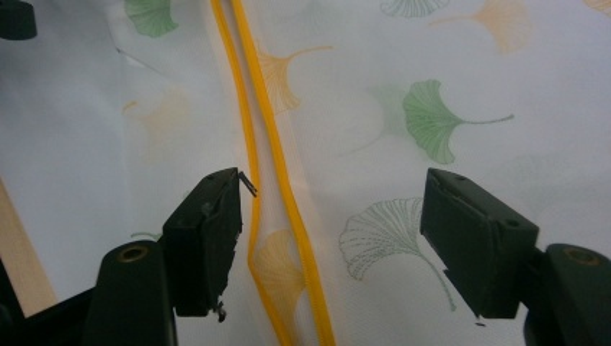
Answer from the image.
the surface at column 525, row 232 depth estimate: 65mm
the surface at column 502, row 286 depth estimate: 69mm
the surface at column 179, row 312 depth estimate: 71mm
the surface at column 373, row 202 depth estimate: 166mm
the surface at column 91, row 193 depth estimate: 184mm
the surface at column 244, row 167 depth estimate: 179mm
